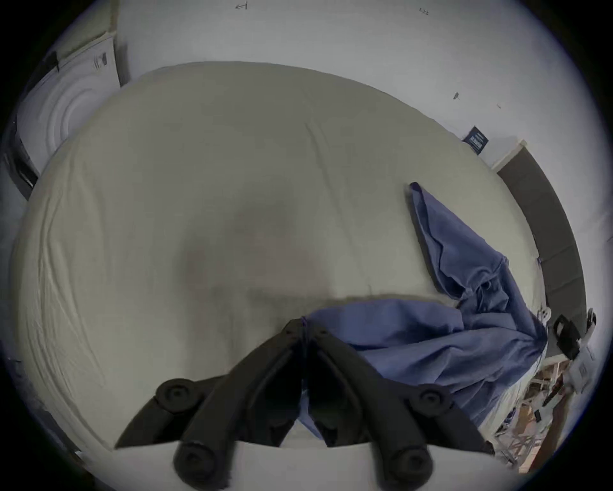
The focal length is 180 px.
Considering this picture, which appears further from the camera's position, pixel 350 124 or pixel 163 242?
pixel 350 124

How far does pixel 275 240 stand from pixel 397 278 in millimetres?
121

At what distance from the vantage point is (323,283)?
142mm

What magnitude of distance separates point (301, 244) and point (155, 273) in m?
0.13

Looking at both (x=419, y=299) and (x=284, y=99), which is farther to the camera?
(x=284, y=99)

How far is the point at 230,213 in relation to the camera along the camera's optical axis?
0.15 metres

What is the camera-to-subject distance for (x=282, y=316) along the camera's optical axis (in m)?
0.13

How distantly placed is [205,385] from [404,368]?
0.17 meters

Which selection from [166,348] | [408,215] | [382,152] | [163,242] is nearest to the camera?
[166,348]

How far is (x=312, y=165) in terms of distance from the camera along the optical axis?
0.19m

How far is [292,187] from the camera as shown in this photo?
17.2 cm

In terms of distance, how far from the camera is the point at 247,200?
155 mm

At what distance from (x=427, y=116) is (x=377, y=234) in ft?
2.96

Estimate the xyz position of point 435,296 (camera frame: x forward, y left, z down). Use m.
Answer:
(0.165, -0.144, 0.056)

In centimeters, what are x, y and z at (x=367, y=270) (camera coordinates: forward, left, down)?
(15.5, -5.4, 2.1)

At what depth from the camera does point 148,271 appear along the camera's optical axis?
0.11m

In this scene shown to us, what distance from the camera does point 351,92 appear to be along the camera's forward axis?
38.2cm

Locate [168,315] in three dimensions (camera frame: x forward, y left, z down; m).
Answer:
(0.105, 0.105, 0.052)

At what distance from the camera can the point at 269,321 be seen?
0.12m

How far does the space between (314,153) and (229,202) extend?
0.12 m

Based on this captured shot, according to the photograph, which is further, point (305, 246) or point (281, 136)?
point (281, 136)

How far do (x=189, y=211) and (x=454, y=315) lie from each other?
0.988ft

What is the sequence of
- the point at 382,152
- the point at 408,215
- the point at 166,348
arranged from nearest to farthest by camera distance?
the point at 166,348 → the point at 408,215 → the point at 382,152
